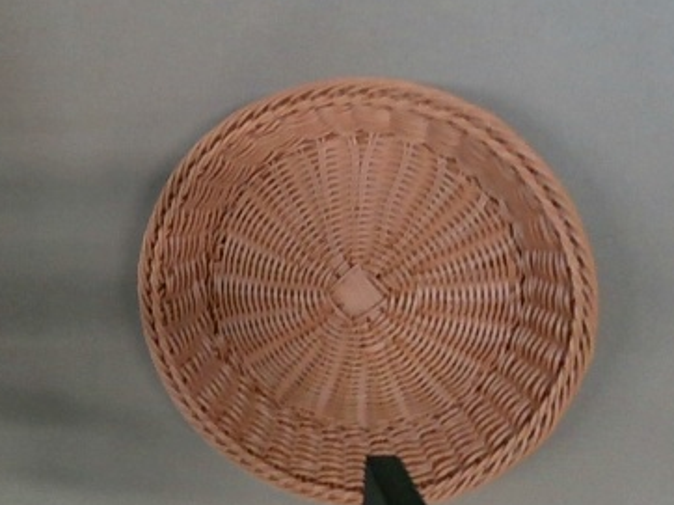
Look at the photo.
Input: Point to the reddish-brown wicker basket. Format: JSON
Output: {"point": [369, 287]}
